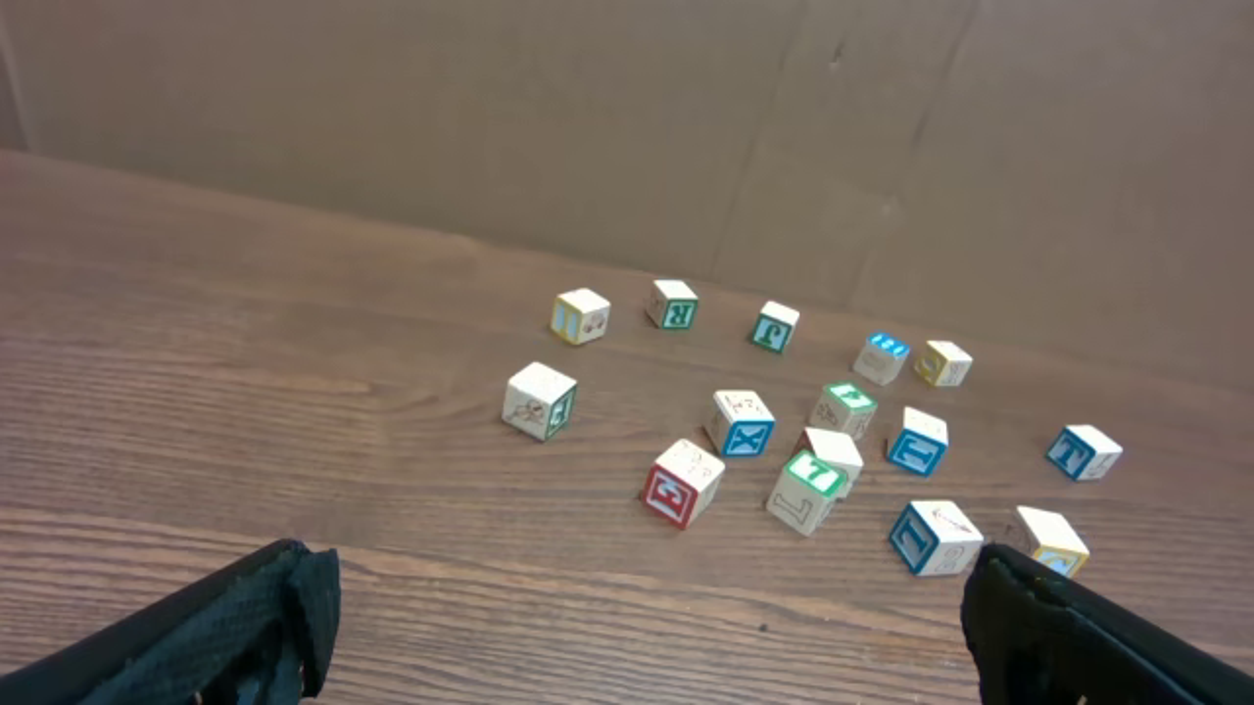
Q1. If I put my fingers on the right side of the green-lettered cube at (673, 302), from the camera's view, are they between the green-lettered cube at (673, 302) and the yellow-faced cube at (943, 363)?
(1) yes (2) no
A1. 1

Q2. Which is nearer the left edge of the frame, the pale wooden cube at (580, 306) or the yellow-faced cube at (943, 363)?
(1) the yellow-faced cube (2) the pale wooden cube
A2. 2

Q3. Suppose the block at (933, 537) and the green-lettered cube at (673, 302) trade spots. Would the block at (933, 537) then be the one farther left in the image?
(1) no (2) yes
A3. 2

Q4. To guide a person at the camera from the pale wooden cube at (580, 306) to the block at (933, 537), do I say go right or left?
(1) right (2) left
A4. 1

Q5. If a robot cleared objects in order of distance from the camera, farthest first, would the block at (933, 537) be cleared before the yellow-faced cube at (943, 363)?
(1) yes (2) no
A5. 2

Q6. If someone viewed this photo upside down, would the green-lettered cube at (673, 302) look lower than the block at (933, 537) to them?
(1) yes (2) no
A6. 1

